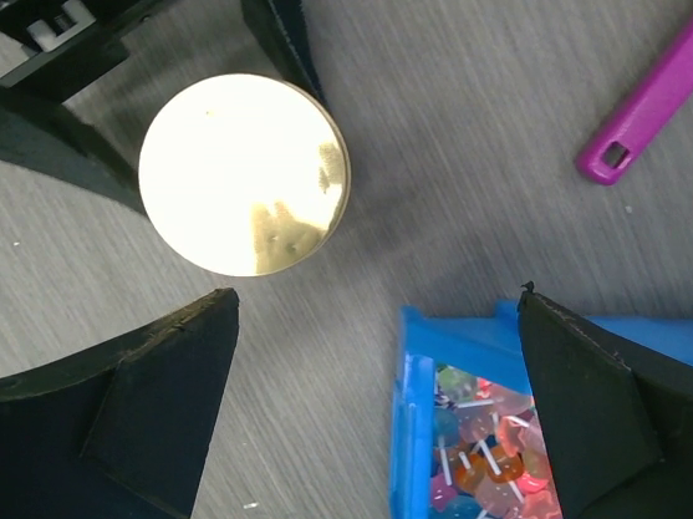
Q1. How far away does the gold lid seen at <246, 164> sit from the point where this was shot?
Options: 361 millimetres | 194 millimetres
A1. 194 millimetres

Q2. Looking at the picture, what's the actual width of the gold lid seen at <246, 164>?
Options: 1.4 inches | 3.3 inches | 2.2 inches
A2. 3.3 inches

